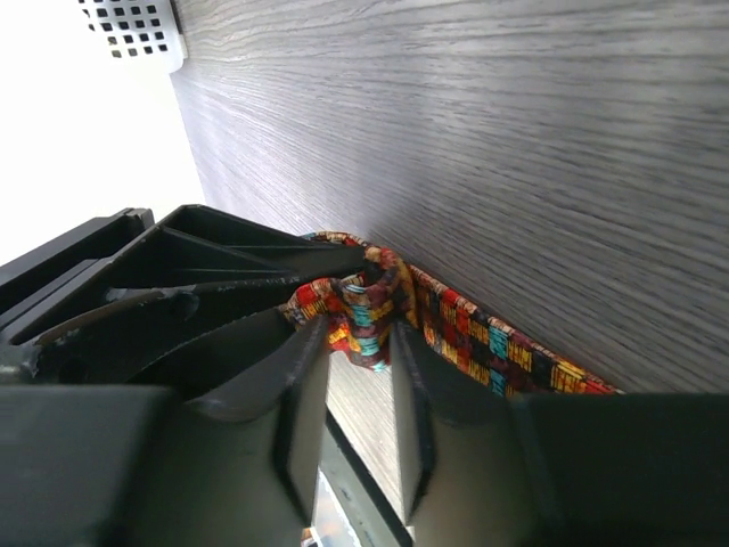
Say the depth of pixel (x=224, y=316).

Looking through the camera, pixel (x=224, y=316) is about 13.4 cm away.

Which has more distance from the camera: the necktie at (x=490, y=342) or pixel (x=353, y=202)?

Comparing how far pixel (x=353, y=202) and the necktie at (x=490, y=342) are from the camera, the farther is pixel (x=353, y=202).

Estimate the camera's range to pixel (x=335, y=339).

In this image, the depth of pixel (x=335, y=339) is roughly 15.1 cm.

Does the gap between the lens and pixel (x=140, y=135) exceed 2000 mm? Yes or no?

No.

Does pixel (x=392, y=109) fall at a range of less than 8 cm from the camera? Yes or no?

No.

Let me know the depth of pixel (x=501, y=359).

Pixel (x=501, y=359) sits 12.4 cm from the camera.

